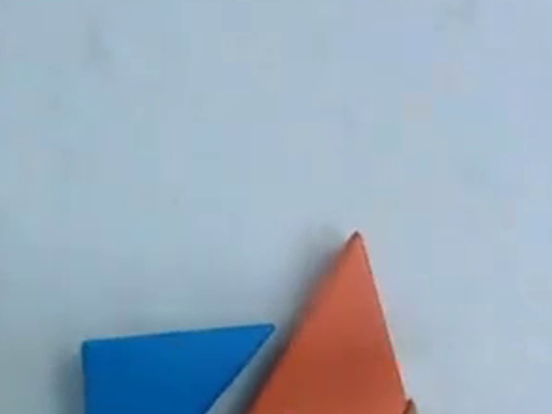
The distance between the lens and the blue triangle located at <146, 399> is 14.6 centimeters.
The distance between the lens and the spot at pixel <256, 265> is 16.0 centimeters.
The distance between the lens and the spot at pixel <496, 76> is 17.3 centimeters.
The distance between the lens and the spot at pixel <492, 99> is 17.2 centimeters.
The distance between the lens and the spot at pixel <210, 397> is 14.7 centimeters.
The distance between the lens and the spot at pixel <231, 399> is 15.4 centimeters.
